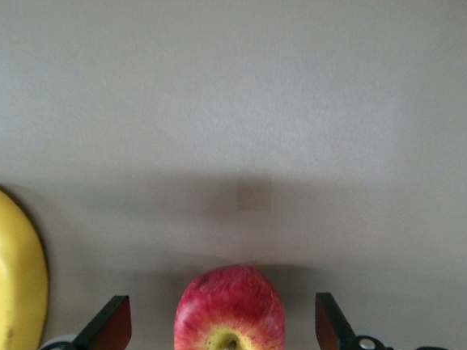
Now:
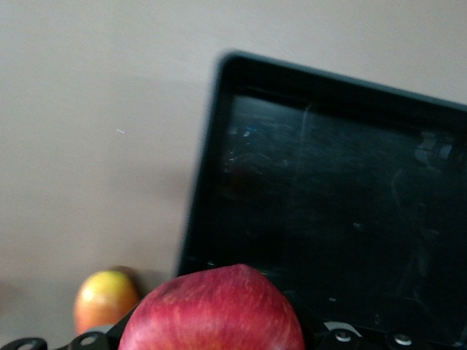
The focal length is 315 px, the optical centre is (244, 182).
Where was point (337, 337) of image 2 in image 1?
on the gripper
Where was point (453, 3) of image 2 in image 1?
out of view
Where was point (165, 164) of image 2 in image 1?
out of view
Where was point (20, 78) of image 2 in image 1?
hidden
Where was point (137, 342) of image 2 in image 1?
on the gripper
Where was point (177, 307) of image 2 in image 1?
moved
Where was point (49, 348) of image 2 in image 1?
on the gripper
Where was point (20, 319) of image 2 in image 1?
out of view
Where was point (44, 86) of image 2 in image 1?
hidden
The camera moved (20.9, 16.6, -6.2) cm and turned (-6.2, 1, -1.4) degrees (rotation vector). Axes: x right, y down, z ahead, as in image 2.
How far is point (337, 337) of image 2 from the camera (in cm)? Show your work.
Same point in image 1: it moves with the camera, so can't triangulate
Estimated depth ≈ 10.9 cm
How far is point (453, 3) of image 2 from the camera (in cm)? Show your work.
Same point in image 1: out of view, so can't triangulate
Estimated depth ≈ 27.7 cm
